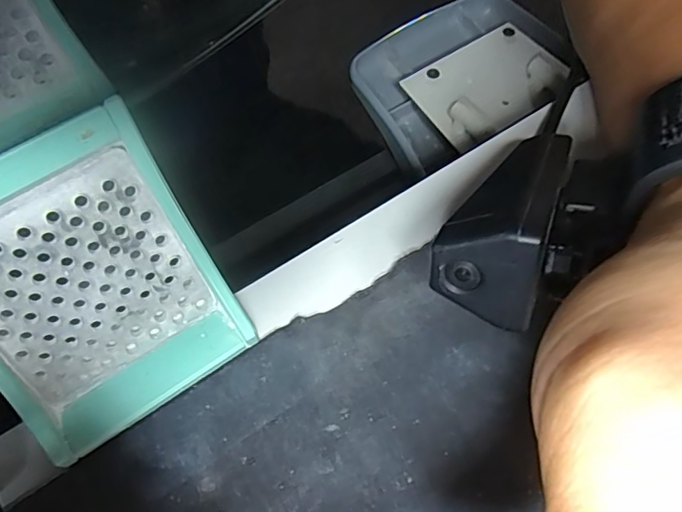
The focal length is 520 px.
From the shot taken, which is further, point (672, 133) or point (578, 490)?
point (672, 133)

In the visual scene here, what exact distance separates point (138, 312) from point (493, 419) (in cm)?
12.2

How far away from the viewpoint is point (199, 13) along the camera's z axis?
274mm

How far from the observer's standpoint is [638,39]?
175 millimetres

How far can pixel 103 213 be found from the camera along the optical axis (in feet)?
0.490

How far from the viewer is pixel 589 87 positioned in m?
0.236

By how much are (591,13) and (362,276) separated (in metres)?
0.134

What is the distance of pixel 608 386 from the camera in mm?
69

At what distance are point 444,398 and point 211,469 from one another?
0.262 feet

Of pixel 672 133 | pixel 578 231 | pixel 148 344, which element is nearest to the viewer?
pixel 672 133

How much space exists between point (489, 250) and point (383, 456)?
7.4cm

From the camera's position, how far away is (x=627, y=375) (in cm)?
6.9

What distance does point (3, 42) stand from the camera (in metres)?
0.142

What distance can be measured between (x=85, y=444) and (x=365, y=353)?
9.6cm

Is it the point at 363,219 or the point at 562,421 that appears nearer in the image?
the point at 562,421

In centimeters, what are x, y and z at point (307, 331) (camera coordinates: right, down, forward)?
(-1.2, 2.7, 18.1)

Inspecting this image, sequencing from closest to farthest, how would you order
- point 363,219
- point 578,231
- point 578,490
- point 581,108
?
point 578,490 → point 578,231 → point 363,219 → point 581,108

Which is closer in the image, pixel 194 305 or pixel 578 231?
pixel 578 231

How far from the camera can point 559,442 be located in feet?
0.239

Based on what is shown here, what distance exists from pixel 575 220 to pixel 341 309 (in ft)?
0.261

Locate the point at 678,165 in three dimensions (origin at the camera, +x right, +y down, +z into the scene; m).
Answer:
(0.074, -0.019, 0.122)

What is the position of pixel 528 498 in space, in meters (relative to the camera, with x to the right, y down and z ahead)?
(0.058, 0.075, 0.163)

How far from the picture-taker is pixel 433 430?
17.0 centimetres
